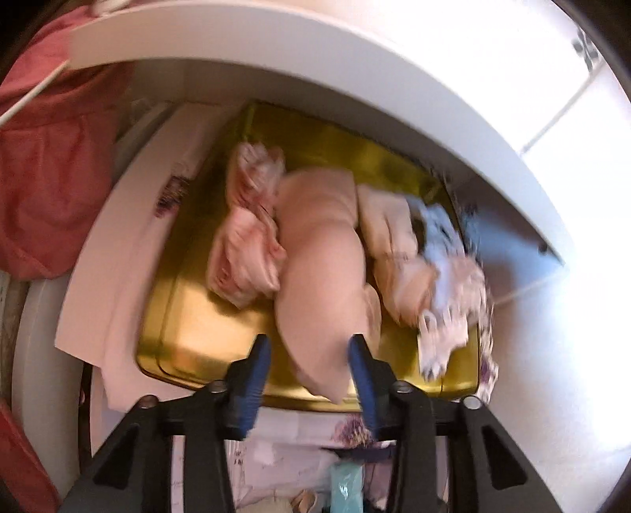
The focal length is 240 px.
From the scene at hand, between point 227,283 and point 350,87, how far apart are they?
0.14 meters

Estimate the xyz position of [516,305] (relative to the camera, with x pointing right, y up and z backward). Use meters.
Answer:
(0.322, -0.051, -0.276)

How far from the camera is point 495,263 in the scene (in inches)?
12.35

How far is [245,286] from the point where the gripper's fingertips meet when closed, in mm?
56

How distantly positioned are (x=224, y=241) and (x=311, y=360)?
0.10 metres

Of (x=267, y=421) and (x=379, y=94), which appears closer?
(x=379, y=94)

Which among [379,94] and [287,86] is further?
[287,86]

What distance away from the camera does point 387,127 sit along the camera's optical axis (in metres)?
0.31

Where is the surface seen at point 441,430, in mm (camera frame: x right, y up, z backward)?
(44, -53, -60)

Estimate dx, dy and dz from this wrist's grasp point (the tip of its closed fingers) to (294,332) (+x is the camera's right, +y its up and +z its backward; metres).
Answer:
(-0.010, -0.001, -0.009)

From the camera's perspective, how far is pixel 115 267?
16.3cm

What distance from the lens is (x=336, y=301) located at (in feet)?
0.46

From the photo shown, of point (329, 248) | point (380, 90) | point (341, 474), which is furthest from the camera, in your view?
point (341, 474)

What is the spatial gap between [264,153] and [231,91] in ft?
0.57

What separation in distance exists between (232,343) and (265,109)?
251 mm

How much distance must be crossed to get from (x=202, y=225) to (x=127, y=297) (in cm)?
9.3

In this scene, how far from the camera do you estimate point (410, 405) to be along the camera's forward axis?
0.06 m

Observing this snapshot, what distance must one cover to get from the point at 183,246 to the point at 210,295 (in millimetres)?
48

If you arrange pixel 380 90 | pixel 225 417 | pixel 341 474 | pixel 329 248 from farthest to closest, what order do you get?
pixel 341 474 > pixel 329 248 > pixel 380 90 > pixel 225 417

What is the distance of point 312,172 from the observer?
0.20m

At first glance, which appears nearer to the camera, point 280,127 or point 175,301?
point 175,301

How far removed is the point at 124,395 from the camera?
129mm

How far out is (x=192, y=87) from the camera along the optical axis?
247 mm

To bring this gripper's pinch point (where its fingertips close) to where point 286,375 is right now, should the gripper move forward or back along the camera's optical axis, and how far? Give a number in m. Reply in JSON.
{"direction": "forward", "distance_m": 0.041}

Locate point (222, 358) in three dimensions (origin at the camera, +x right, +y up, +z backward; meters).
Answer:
(-0.066, -0.063, -0.162)

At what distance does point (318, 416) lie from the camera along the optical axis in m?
0.18

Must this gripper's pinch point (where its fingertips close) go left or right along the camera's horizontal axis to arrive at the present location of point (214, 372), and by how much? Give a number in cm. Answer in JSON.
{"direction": "left", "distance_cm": 7.1}
